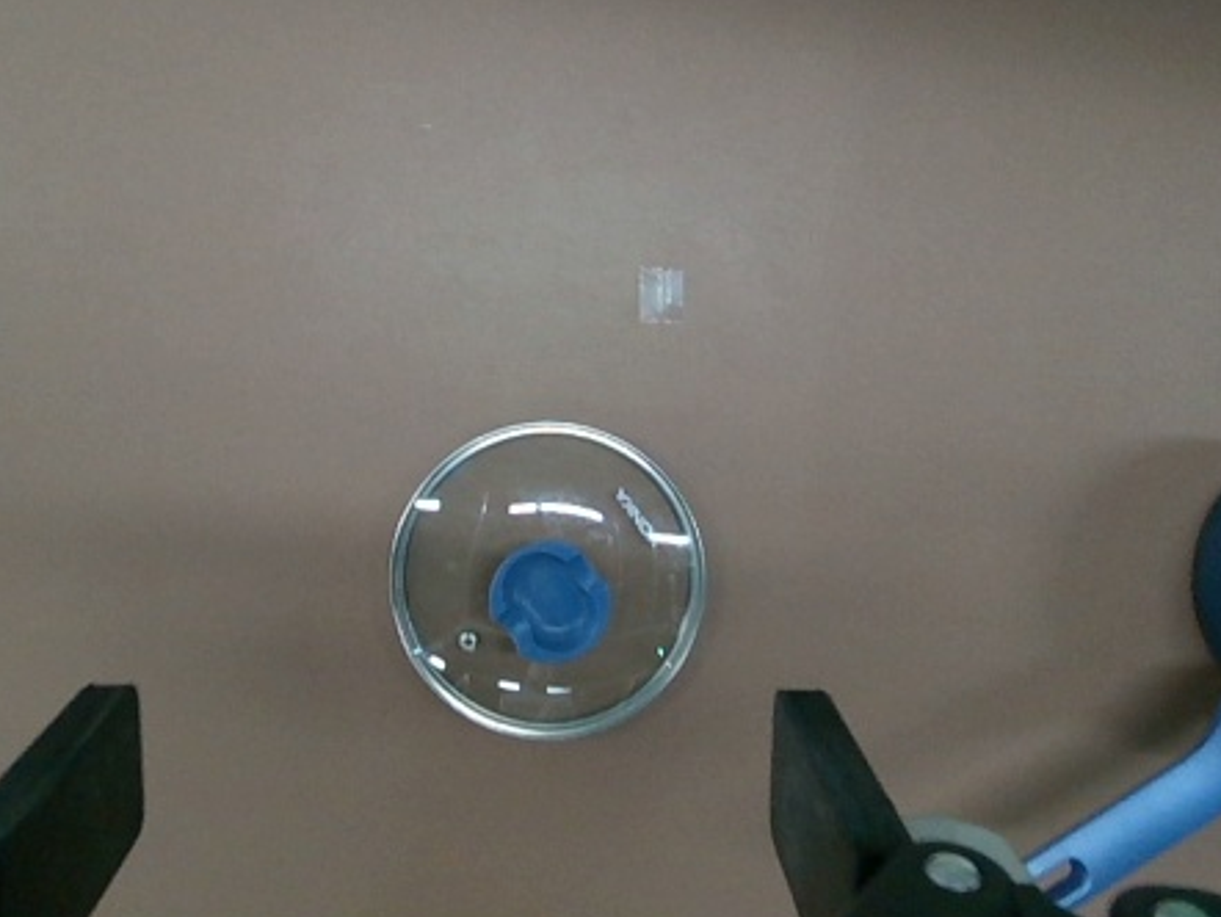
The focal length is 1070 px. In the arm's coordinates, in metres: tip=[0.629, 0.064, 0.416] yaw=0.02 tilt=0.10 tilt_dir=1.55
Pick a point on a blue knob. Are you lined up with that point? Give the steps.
Blue knob: pixel (548, 595)
Spot straight below the gripper: (510, 427)
Offset right in the image ≈ 0.019 m
Offset up in the image ≈ -0.080 m
Image right, in the arm's axes = (cos(yaw), sin(yaw)) = (cos(0.02), sin(0.02)) = (1.000, 0.020)
Image up, in the arm's axes = (-sin(yaw), cos(yaw)) = (-0.020, 1.000)
Move = offset right · image right + offset up · image up = 0.019 · (1.000, 0.020) + (-0.080) · (-0.020, 1.000) = (0.021, -0.080) m
Goal = tip + move = (0.629, 0.064) + (0.021, -0.080) = (0.650, -0.016) m
Distance to move = √(0.021² + (-0.080)²) = 0.083 m
Lined up (within 0.02 m)? 0.083 ≥ 0.02, so no
